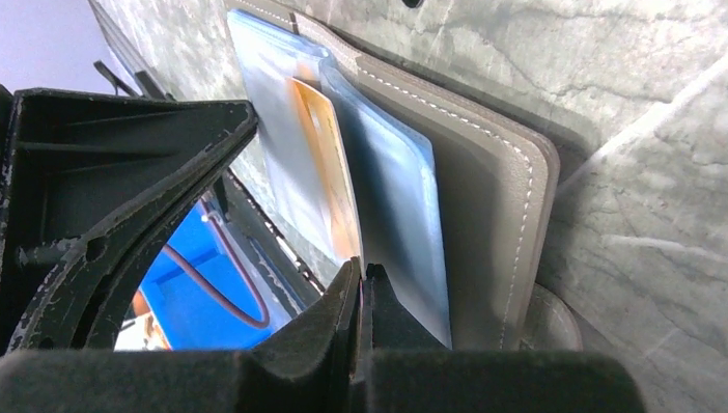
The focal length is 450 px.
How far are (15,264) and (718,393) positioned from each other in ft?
0.599

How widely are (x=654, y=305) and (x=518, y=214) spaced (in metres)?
0.030

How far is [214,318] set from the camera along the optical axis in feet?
1.898

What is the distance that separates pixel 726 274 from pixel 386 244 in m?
0.090

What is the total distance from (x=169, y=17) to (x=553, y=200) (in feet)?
0.942

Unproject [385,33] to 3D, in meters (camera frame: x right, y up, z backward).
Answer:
(0.005, 0.042, -0.111)

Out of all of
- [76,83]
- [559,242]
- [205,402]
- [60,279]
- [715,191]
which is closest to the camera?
[205,402]

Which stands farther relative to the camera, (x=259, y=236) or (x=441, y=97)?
(x=259, y=236)

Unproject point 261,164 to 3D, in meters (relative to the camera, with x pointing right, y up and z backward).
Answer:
(-0.059, 0.024, -0.266)

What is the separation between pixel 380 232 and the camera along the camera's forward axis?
143 mm

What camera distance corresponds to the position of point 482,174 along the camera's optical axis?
0.097 m

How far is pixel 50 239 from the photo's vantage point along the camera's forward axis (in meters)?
0.156

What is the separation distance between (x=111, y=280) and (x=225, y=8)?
0.390ft

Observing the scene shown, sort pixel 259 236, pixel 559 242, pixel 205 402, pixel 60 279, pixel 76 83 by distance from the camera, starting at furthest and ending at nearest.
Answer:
pixel 76 83 > pixel 259 236 > pixel 60 279 > pixel 559 242 > pixel 205 402

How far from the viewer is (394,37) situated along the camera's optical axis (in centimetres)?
10.9

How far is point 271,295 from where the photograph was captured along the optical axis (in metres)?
0.441

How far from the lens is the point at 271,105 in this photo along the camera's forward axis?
17.4cm

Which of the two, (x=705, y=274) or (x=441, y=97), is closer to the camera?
(x=705, y=274)

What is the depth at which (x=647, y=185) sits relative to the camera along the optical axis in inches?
2.77

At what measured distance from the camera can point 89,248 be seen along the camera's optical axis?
0.147 m

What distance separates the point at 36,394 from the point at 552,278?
0.094m

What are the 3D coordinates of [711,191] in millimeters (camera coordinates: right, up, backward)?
(50, 2, -62)
